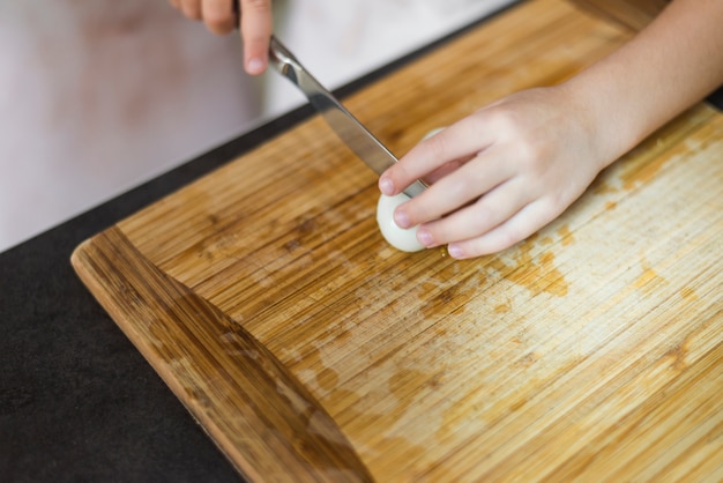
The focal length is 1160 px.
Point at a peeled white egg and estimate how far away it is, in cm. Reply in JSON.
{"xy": [388, 218], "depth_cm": 50.4}
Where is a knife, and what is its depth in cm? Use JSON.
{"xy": [336, 114], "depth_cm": 53.1}
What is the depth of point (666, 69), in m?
0.53
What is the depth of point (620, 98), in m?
0.52
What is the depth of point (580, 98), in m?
0.52
